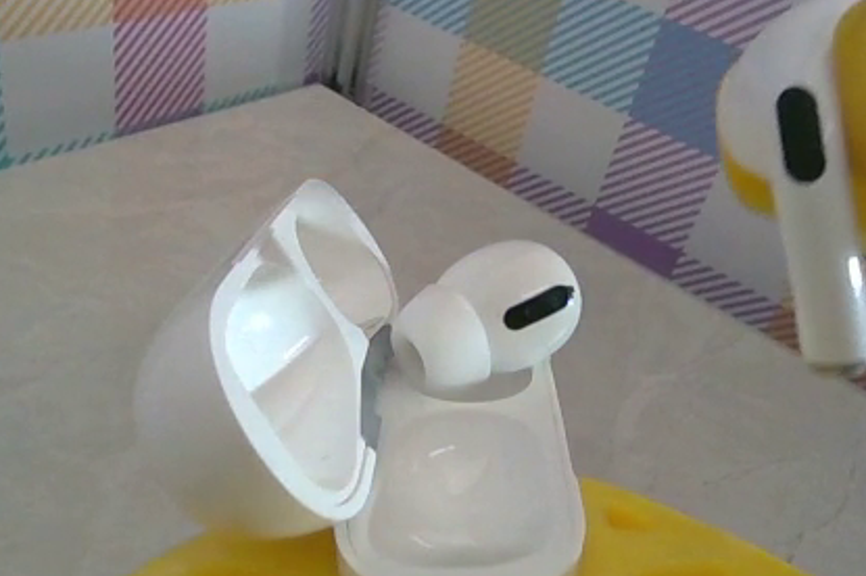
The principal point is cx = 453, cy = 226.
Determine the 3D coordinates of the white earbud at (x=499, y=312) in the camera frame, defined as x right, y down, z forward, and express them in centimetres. (0.5, 0.9, 9.1)
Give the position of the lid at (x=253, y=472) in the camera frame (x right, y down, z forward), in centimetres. (-1.4, 1.8, 5.9)
